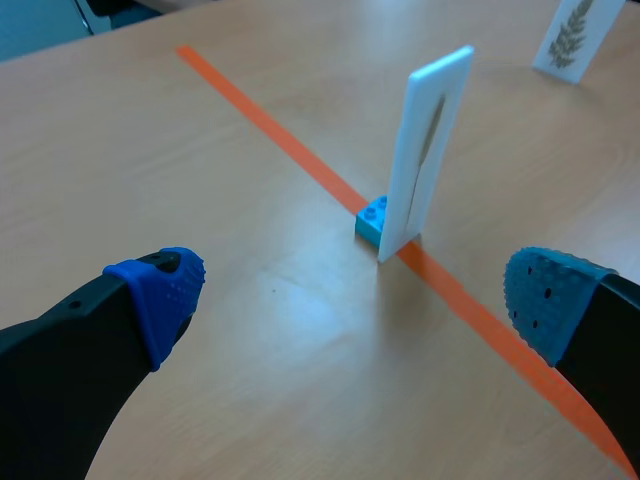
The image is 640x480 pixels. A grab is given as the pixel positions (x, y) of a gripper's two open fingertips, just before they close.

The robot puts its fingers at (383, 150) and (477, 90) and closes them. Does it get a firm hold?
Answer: Yes

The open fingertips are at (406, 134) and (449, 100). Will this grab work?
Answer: No

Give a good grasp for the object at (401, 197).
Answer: [[399, 92], [468, 136]]

